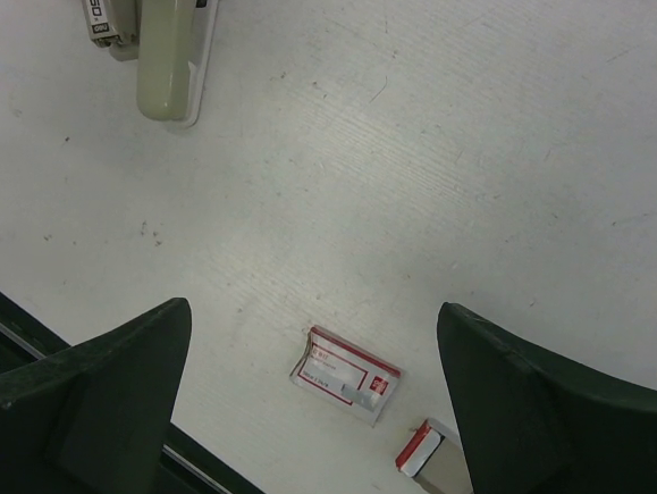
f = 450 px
Say the depth of the red-pink box at (346,375).
Answer: 29.9 cm
Next, the distance between the red-pink box at (346,375) and the point at (452,482).
Answer: 10.0 cm
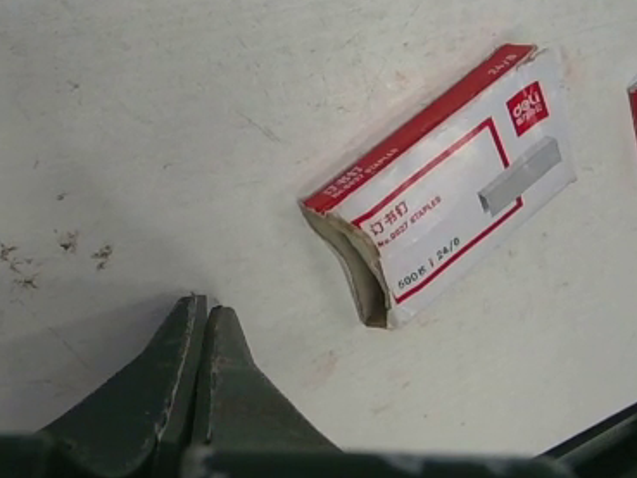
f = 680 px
Say the depth of the point at (25,99).
Answer: 11.8 cm
Next, the distance between the red-and-white staple box sleeve at (441,188) and the point at (44,370).
Answer: 9.7 cm
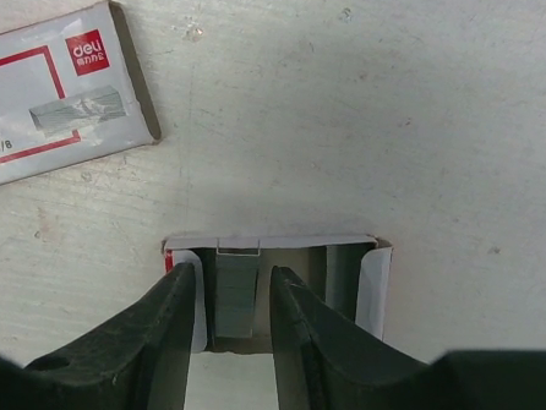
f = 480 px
Say the depth of the staple strip at (238,309).
Answer: 15.1 cm
Next, the distance between the point at (206,383) and the point at (339,159).
Answer: 9.3 cm
